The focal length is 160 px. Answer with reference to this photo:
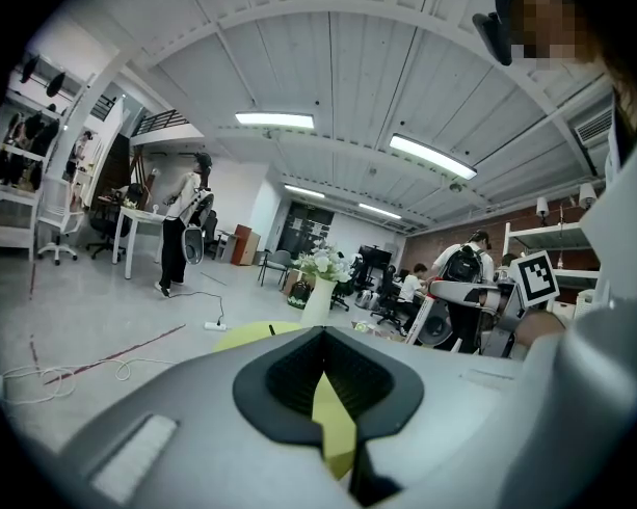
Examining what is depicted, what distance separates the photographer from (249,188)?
146.72 inches

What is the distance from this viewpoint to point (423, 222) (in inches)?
162.56

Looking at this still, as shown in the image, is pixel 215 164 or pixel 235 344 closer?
pixel 235 344

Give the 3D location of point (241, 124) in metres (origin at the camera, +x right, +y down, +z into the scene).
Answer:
(-1.499, -2.530, 2.341)

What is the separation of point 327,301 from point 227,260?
3732 mm

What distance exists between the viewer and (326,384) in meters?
0.330

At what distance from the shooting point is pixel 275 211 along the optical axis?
4.862 metres

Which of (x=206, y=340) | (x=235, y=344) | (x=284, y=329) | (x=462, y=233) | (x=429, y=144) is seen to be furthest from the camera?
(x=462, y=233)

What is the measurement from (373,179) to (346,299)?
294.1 cm

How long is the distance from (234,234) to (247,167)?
1856 millimetres

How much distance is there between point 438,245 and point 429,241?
0.402 m

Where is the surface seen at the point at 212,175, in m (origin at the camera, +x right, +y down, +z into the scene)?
(-3.009, -2.252, 3.684)

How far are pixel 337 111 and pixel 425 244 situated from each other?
13.923 feet

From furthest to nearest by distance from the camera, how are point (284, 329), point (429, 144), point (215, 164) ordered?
1. point (215, 164)
2. point (429, 144)
3. point (284, 329)

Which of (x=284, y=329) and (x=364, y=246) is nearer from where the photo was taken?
(x=284, y=329)

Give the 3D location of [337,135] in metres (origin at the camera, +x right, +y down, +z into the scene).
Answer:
(0.302, -1.959, 2.202)

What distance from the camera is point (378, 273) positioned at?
5.038 m

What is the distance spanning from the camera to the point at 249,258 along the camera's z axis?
4032 mm

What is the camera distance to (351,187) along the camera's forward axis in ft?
13.169

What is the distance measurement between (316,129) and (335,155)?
2.413 feet

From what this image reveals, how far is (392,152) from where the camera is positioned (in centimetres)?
216.5

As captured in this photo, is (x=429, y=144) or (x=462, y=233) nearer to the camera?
(x=429, y=144)

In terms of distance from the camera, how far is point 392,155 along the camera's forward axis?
2.240 metres
